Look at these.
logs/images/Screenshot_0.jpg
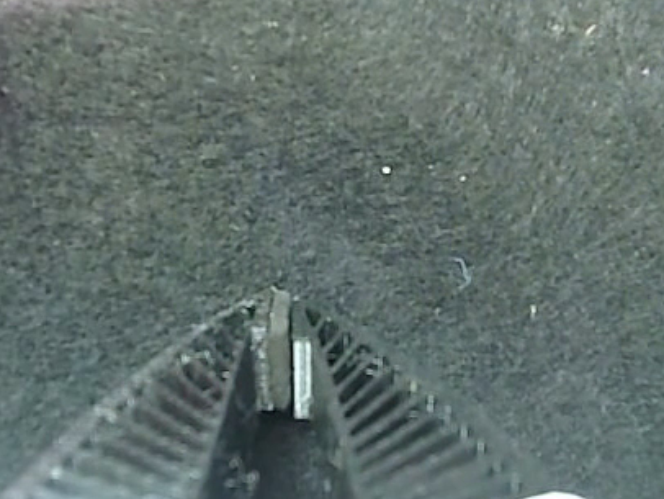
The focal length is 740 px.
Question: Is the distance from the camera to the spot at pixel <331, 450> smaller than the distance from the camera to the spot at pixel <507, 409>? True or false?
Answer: True

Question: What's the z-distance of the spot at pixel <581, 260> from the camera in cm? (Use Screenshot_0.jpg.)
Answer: Around 12.8 centimetres

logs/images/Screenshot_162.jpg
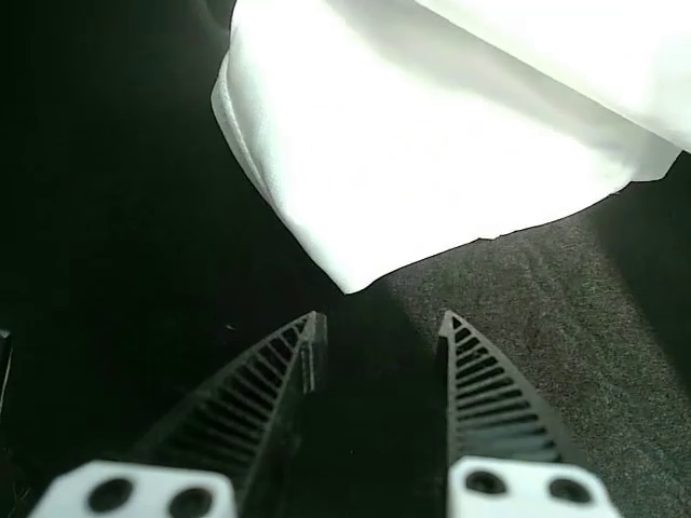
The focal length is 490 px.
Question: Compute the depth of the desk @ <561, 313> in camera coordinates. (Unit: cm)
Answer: Around 23.2 centimetres

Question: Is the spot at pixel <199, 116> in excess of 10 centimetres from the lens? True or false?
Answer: True

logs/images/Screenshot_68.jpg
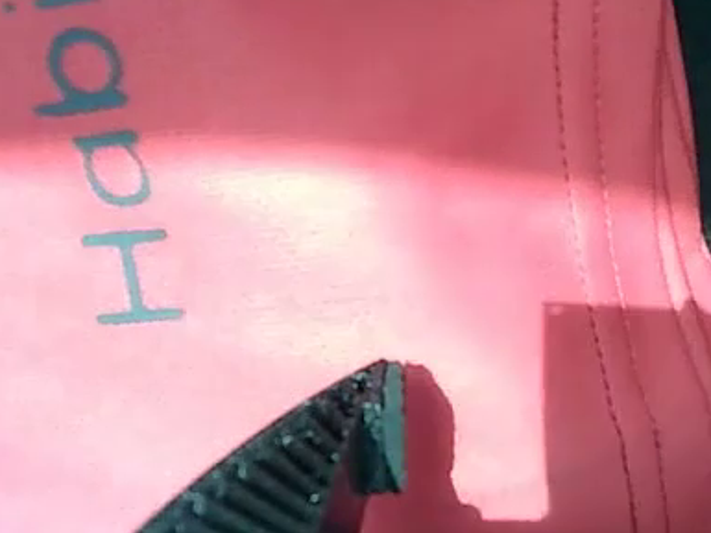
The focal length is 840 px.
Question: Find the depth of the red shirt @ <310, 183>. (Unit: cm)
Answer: Around 14.1 centimetres

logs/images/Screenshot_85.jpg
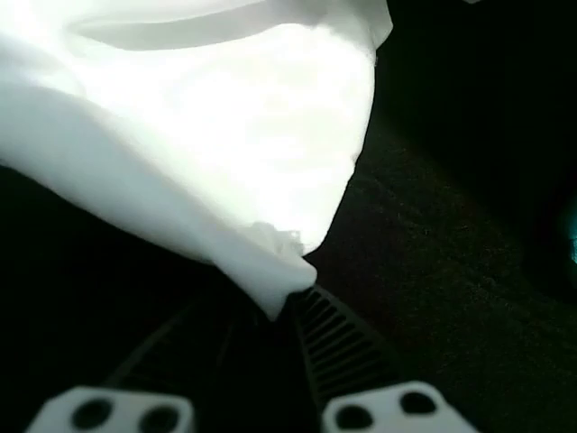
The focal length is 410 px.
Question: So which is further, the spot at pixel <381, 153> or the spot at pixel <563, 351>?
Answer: The spot at pixel <563, 351>

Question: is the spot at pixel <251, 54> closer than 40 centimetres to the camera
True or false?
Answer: True

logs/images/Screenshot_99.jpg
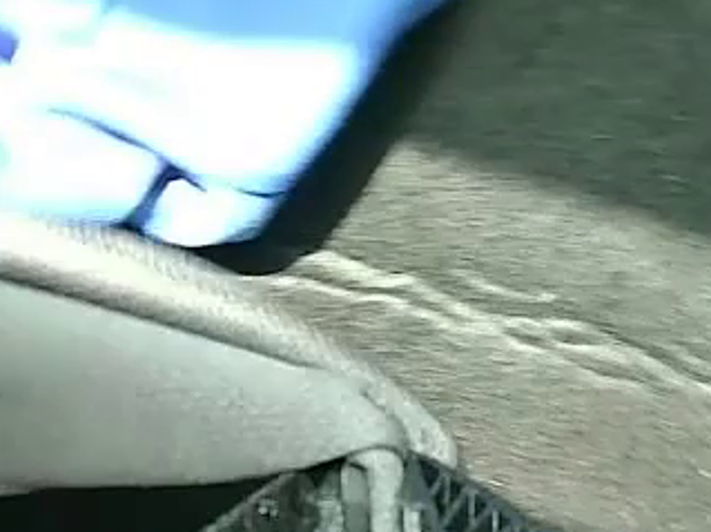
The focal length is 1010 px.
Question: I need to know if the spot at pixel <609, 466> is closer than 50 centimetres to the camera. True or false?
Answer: True

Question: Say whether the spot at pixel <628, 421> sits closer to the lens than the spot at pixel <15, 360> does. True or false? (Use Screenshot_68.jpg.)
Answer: True

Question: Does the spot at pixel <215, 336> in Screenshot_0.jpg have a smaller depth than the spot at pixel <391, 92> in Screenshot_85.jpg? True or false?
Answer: True

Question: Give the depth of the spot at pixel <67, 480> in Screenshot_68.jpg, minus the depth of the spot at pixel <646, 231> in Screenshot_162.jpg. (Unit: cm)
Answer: -6.2 centimetres

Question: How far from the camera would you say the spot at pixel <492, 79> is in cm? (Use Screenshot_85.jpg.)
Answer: Around 19.3 centimetres

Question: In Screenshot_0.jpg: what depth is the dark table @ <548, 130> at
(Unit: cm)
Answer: Around 12.4 centimetres

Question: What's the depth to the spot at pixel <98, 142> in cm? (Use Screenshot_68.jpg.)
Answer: Around 14.7 centimetres

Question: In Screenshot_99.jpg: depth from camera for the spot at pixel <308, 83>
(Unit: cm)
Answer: Around 21.8 centimetres

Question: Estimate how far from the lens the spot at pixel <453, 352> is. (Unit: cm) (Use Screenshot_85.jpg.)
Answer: Around 24.2 centimetres

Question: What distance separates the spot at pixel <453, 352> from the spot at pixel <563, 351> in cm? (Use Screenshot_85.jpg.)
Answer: Around 6.6 centimetres

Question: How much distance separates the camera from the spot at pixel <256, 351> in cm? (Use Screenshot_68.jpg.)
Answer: Around 14.8 centimetres

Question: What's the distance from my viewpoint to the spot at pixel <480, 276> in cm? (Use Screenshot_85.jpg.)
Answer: Around 22.6 centimetres

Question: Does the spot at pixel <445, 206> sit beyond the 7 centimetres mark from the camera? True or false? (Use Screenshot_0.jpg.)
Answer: True

